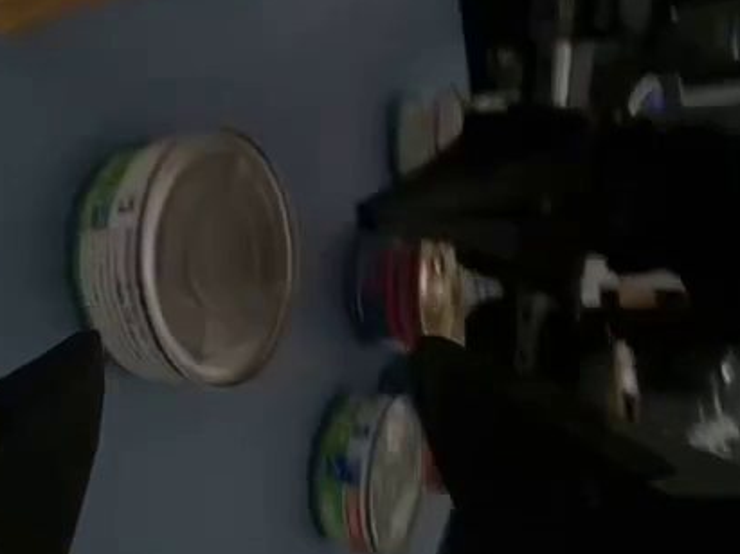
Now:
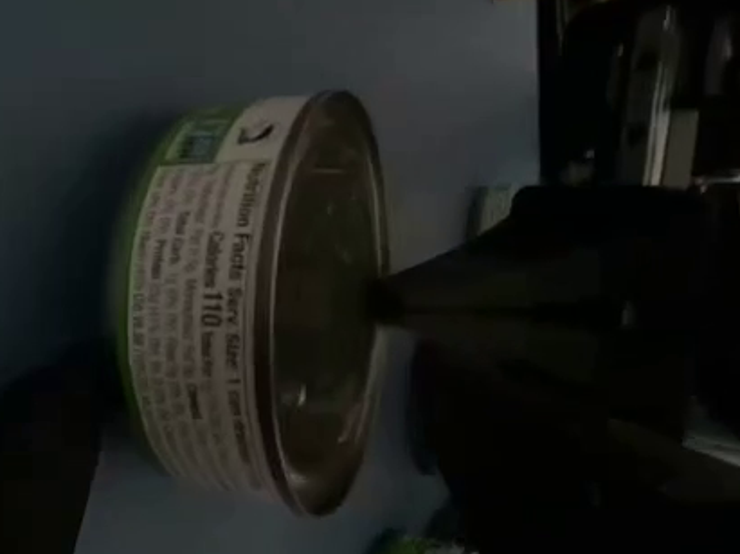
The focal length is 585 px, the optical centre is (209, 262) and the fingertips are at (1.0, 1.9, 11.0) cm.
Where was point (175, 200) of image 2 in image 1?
[95, 255]
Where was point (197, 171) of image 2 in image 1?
[101, 234]
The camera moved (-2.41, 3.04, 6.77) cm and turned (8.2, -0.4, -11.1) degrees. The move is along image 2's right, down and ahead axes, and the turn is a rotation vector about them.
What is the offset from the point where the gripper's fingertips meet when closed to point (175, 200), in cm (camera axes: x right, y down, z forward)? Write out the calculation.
Match in image 1: (95, 255)
Lens distortion: small
Without the rotation = (95, 255) rotated by (-8.2, 0.4, 11.1) degrees = (94, 317)
Parallax in y = 317 − 200 = 117 px
Pixels from centre = 317 − 262 = 55 px
Depth = (focal length × move down − pixels from centre × move ahead) / parallax = (585 × 3.04 − 55 × 6.77) / 117 = (1778.4 − 372.35) / 117 = 1406.05 / 117 = 12.0 cm
Right of the camera = (x − centre x) × depth / focal length = (175 − 209) × 12.0 / 585 = -0.7 cm
Down from the camera = (y − centre y) × depth / focal length = (200 − 262) × 12.0 / 585 = -1.3 cm
From the fingertips = (right, down, depth) − fingertips = (-0.7, -1.3, 12.0) − (1.0, 1.9, 11.0) = (-1.7, -3.2, 1.0) cm
Would closing now pinch that exact spot? no
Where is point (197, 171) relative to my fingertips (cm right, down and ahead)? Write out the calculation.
Match in image 1: (101, 234)
Lens distortion: small
Without the rotation = (101, 234) rotated by (-8.2, 0.4, 11.1) degrees = (104, 297)
Parallax in y = 297 − 171 = 126 px
Pixels from centre = 297 − 262 = 35 px
Depth = (focal length × move down − pixels from centre × move ahead) / parallax = (585 × 3.04 − 35 × 6.77) / 126 = (1778.4 − 236.95) / 126 = 1541.45 / 126 = 12.2 cm
Right of the camera = (x − centre x) × depth / focal length = (197 − 209) × 12.2 / 585 = -0.3 cm
Down from the camera = (y − centre y) × depth / focal length = (171 − 262) × 12.2 / 585 = -1.9 cm
From the fingertips = (right, down, depth) − fingertips = (-0.3, -1.9, 12.2) − (1.0, 1.9, 11.0) = (-1.3, -3.8, 1.2) cm
Would closing now pinch that exact spot? no
